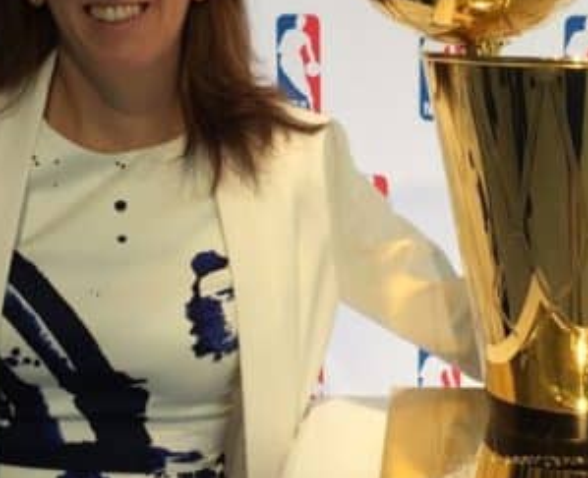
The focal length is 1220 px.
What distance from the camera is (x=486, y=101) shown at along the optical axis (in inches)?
26.7

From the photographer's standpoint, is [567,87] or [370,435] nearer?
[567,87]

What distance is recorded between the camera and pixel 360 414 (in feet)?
2.88

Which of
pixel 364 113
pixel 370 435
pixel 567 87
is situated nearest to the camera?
pixel 567 87

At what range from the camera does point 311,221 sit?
3.09ft

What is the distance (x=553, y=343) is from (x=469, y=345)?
172 millimetres

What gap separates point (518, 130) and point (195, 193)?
0.33 metres

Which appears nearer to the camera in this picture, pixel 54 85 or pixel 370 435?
pixel 370 435

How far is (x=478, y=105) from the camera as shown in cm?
68

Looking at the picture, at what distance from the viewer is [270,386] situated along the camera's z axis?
0.91m

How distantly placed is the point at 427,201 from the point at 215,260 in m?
0.70

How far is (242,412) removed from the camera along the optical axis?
922mm

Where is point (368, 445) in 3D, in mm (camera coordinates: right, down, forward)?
(49, 135, 809)

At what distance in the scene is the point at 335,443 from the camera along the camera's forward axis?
32.1 inches

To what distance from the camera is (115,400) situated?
93 centimetres

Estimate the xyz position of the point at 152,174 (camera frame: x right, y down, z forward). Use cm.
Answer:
(-11, -5, 94)

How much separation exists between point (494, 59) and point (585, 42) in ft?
2.95

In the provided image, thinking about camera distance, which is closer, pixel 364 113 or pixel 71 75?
pixel 71 75

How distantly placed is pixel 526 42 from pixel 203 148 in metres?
0.70

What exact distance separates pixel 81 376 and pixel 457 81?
1.27 feet

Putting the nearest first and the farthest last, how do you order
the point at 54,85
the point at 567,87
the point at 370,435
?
1. the point at 567,87
2. the point at 370,435
3. the point at 54,85

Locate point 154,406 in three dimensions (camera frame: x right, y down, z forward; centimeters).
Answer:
(-10, 12, 94)

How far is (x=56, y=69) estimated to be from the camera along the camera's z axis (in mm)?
979
